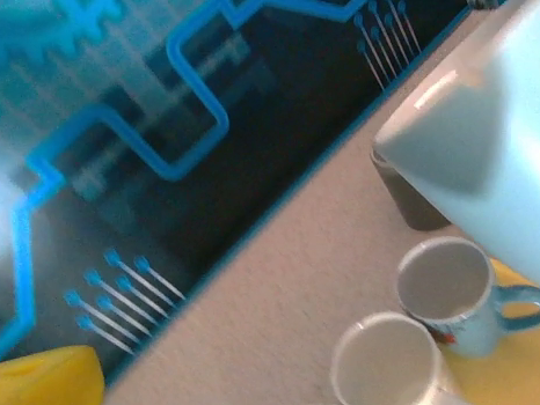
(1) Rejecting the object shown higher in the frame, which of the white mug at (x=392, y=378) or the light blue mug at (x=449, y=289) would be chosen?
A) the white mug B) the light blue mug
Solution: A
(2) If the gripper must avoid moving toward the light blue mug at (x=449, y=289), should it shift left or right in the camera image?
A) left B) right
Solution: A
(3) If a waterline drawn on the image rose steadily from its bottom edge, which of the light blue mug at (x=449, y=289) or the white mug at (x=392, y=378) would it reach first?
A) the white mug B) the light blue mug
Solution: A
